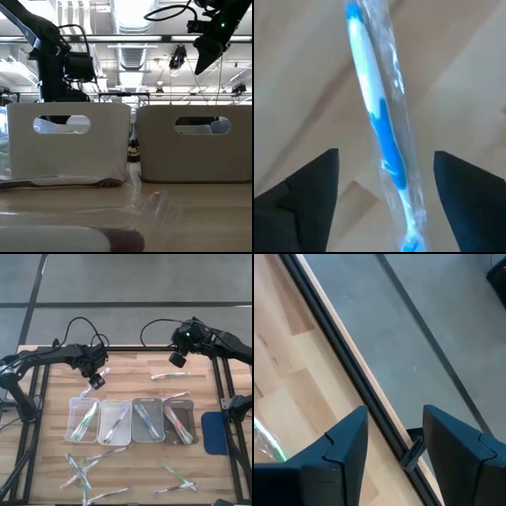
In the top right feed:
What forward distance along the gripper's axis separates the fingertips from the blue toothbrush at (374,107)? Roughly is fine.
about 5 centimeters
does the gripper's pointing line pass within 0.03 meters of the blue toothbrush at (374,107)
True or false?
true
